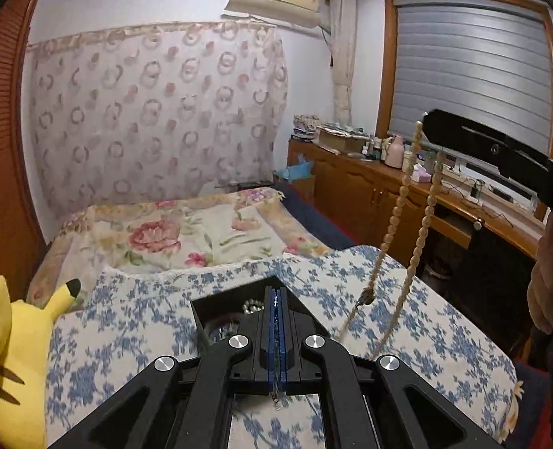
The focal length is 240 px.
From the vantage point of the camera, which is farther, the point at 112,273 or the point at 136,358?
the point at 112,273

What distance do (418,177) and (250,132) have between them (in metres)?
1.444

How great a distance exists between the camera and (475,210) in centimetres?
101.6

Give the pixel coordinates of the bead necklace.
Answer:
[426,212]

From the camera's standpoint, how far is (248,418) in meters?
0.195

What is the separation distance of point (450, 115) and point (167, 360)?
15.7cm

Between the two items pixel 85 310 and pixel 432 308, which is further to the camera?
pixel 432 308

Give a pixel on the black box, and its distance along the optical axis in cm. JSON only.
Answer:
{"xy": [218, 304], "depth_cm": 29.9}

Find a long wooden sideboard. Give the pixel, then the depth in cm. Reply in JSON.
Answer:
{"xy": [358, 188], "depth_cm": 163.3}

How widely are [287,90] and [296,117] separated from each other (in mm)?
290

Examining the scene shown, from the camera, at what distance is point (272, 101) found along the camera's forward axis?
198.1 cm

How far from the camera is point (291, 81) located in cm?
198.2

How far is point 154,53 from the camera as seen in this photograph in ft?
4.353

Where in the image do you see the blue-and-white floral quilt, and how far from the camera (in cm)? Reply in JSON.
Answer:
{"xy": [411, 343], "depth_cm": 29.1}

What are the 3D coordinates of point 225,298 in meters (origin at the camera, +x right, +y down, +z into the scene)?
(-0.068, 0.099, 0.303)

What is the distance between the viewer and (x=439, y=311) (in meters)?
0.347

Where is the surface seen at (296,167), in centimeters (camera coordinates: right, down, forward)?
(17.0, -47.5, 195.3)

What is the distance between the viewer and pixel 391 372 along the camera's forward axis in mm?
57

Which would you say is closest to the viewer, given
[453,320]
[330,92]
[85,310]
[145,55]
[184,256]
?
[85,310]

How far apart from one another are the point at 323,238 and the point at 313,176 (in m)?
1.011

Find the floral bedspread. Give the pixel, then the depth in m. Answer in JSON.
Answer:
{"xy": [431, 320], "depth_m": 0.330}

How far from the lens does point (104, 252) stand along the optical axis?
0.814m
